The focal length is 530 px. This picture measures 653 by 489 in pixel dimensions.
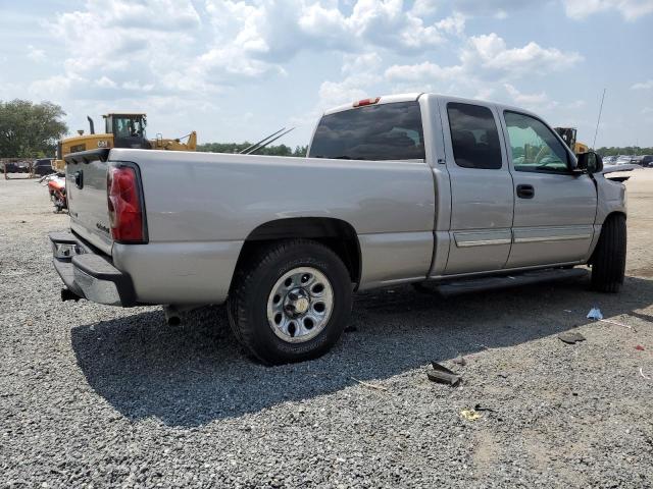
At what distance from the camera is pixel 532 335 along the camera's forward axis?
447cm

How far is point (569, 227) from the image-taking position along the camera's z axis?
533cm

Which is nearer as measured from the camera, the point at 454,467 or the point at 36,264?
the point at 454,467

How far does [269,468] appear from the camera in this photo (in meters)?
2.46

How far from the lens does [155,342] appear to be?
163 inches

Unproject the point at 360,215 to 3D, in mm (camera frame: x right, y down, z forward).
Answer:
(249, -212, 3850)

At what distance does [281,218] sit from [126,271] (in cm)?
102

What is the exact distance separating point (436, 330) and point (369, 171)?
159cm

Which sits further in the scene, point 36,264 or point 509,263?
point 36,264

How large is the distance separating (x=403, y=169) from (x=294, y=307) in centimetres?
136

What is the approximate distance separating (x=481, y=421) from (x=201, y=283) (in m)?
1.85

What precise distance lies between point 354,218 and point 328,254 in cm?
33

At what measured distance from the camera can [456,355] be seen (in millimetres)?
3969

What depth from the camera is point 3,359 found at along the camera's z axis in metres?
3.72

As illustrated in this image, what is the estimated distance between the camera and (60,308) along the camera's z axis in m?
5.04

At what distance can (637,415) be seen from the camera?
3035 millimetres

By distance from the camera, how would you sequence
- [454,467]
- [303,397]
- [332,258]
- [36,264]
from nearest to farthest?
[454,467] < [303,397] < [332,258] < [36,264]

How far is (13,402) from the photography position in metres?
3.05

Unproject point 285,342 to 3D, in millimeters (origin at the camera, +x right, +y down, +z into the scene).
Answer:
(-286, 681, 3648)

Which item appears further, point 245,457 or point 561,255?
point 561,255

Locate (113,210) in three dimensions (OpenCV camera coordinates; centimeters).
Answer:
(-126, -20, 312)

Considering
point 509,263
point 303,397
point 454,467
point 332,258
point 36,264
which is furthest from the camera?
point 36,264

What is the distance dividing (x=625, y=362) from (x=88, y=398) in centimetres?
368
